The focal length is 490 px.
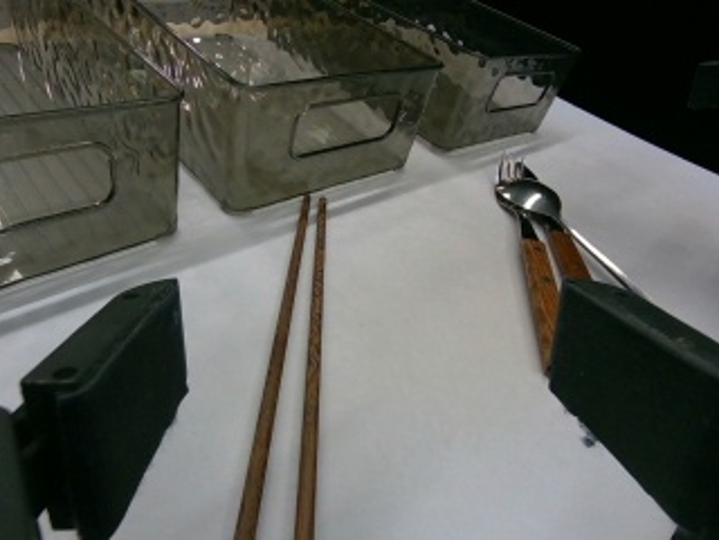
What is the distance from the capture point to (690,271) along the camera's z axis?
350 mm

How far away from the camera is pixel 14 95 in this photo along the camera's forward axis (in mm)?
309

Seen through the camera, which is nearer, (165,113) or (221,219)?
(165,113)

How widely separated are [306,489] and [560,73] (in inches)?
15.86

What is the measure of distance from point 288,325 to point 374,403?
0.05m

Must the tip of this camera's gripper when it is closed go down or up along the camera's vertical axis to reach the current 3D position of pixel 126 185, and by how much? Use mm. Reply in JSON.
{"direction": "up", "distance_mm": 45}

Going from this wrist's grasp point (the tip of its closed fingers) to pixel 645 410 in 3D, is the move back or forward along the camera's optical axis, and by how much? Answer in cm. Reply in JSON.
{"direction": "back", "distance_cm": 3.7}

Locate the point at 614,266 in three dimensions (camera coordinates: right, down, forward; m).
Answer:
(0.165, -0.002, 0.326)

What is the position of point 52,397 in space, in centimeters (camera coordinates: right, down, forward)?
(-3.9, 1.6, 5.9)

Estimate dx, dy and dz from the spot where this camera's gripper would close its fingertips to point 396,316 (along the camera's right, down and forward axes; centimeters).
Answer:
(1.5, 1.5, 13.2)

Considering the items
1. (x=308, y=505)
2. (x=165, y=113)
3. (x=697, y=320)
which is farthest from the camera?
(x=697, y=320)

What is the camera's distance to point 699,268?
358 millimetres

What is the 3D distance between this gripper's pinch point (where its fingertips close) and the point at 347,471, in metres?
0.09

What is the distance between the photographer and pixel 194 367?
19.5 centimetres

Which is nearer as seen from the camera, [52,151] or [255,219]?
[52,151]

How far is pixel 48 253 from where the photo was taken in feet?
0.66

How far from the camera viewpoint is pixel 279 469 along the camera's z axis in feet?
0.57

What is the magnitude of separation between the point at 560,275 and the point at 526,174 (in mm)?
124

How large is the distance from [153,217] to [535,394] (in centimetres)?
19.9

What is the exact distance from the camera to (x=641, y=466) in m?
0.08

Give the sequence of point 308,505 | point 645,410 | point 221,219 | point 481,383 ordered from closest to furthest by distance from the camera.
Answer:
1. point 645,410
2. point 308,505
3. point 481,383
4. point 221,219

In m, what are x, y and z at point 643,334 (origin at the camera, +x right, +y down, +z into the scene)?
(0.044, 0.010, 0.077)

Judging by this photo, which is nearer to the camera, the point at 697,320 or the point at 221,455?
the point at 221,455

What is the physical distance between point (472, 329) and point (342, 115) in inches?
6.08

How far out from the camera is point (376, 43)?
1.138 feet

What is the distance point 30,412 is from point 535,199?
347 millimetres

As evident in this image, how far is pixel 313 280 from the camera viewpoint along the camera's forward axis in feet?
0.82
